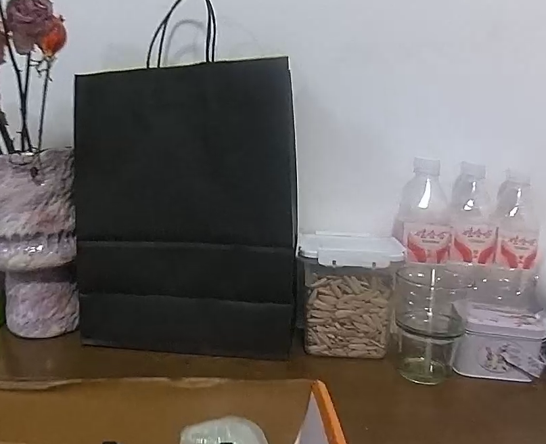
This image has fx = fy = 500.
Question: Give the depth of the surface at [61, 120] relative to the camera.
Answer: 25.9 in.

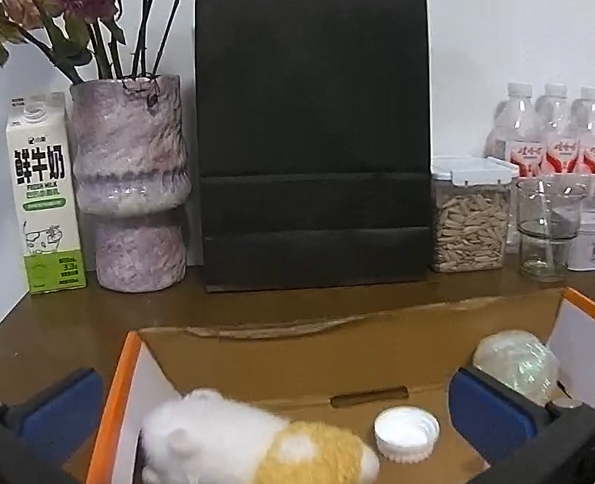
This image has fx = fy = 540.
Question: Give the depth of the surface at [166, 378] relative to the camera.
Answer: 14.2 in.

